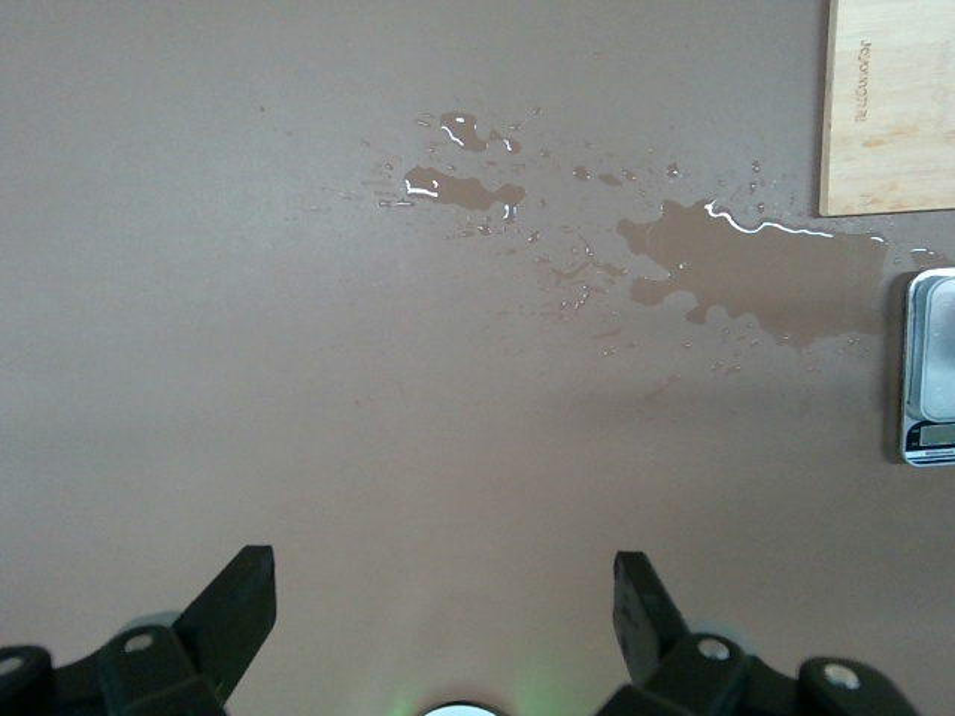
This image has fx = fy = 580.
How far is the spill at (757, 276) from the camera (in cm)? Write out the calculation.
True size ≈ 25.5 cm
Opposite edges: (632, 251), (876, 301)
Size in the image = √((876 - 632)² + (301 - 251)²) = 249 px
Depth = focal length × true size / size in the image = 580 × 25.5 / 249 = 59.4 cm
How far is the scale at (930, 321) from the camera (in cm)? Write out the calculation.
True size ≈ 20.1 cm
Opposite edges: (928, 270), (928, 464)
Size in the image = 464 - 270 = 194 px
Depth = focal length × true size / size in the image = 580 × 20.1 / 194 = 60.1 cm
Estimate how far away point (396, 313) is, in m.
0.606
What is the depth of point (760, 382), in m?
0.606
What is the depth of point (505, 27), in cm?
54.6
